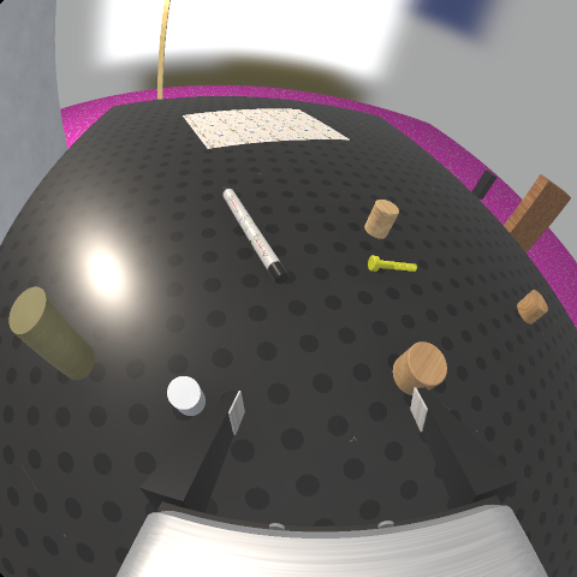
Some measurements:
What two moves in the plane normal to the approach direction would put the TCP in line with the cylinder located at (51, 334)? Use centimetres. left by 15.0, up by 5.3
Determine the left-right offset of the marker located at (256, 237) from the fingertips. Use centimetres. left by 6.2
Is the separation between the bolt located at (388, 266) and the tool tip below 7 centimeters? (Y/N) N
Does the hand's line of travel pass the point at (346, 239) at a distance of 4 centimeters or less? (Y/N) N
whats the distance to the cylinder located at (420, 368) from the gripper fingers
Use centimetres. 7.2
